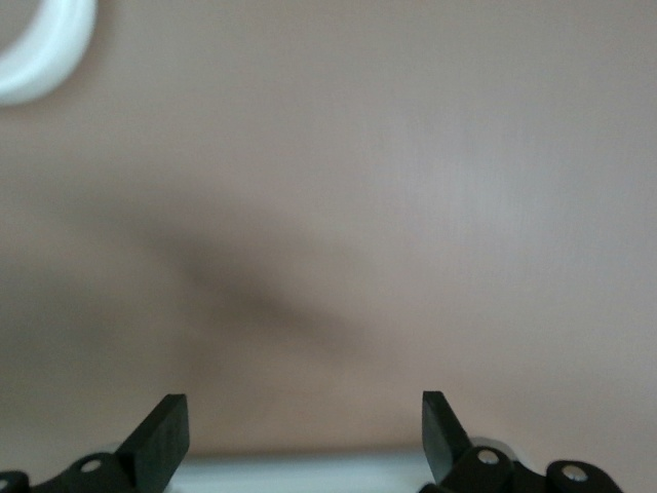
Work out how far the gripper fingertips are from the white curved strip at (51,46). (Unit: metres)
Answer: 0.273
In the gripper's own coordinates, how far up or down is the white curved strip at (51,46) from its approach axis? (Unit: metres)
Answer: 0.185 up
